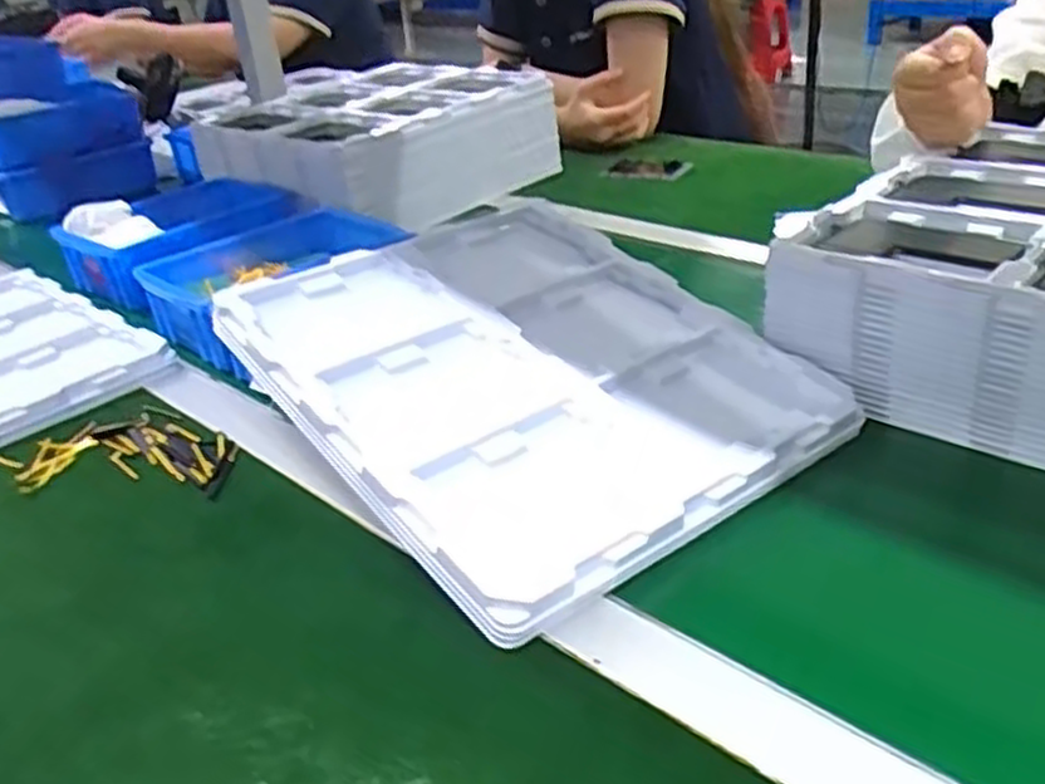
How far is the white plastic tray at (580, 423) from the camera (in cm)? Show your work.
Edge pixels: (464, 613), (840, 381)
Actual size: about 28.2 cm
Size in the image = sqrt((840 - 464)^2 + (613 - 381)^2) = 442 px
Focal length: about 940 px
Distance = focal length * actual size / size in the image = 940 * 28.2 / 442 = 60.0 cm
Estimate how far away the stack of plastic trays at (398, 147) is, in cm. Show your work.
Edge pixels: (200, 171), (557, 128)
Actual size: about 42.0 cm
Size in the image = sqrt((557 - 200)^2 + (171 - 128)^2) = 360 px
Distance = focal length * actual size / size in the image = 940 * 42.0 / 360 = 109.7 cm
